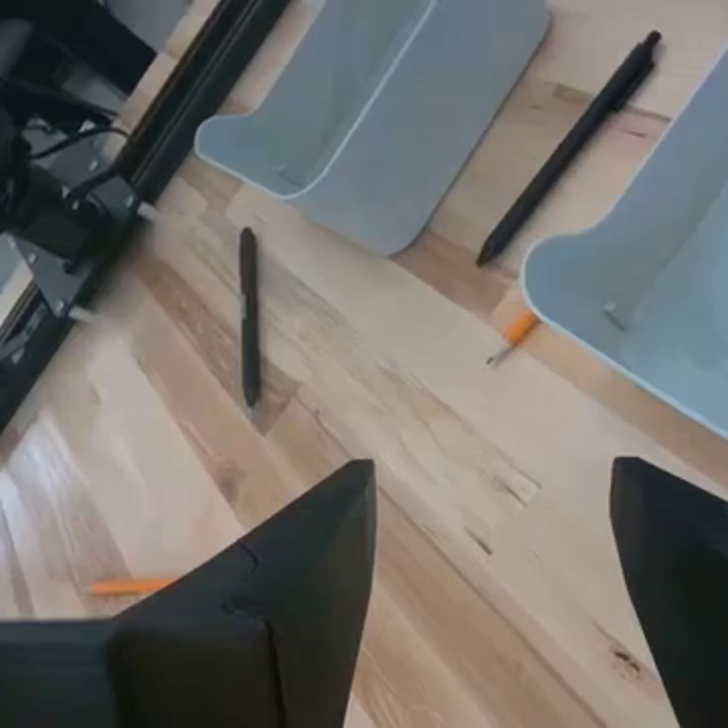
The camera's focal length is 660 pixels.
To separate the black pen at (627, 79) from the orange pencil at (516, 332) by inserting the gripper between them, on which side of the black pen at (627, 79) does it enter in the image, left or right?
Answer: left
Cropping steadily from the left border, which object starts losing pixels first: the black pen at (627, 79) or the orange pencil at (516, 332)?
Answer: the orange pencil
